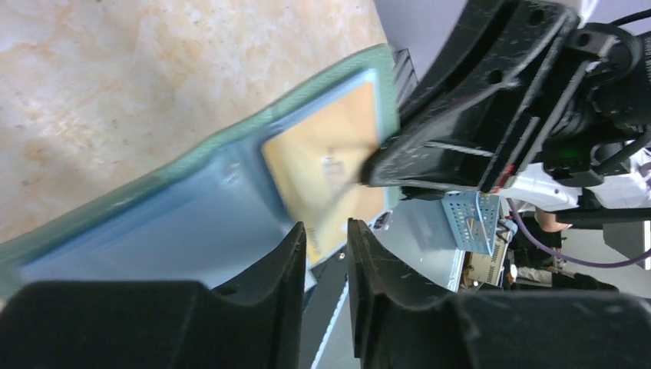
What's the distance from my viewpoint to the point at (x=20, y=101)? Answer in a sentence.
From where the picture was taken, the point at (x=20, y=101) is about 18.7cm away.

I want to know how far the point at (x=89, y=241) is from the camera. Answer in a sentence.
From the lens, the point at (x=89, y=241) is about 9.7cm away.

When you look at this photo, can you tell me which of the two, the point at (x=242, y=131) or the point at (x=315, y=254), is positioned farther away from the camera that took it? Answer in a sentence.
Between the point at (x=242, y=131) and the point at (x=315, y=254), the one lying at greater depth is the point at (x=315, y=254).

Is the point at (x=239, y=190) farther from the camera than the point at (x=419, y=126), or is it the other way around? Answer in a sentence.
Between the point at (x=239, y=190) and the point at (x=419, y=126), the greater distance from the camera belongs to the point at (x=419, y=126).

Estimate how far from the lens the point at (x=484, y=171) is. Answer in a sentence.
Measured from the camera, the point at (x=484, y=171) is 18.9cm away.

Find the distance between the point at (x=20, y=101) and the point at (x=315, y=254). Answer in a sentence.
A string stretched from the point at (x=20, y=101) to the point at (x=315, y=254) would measure 18.8cm.

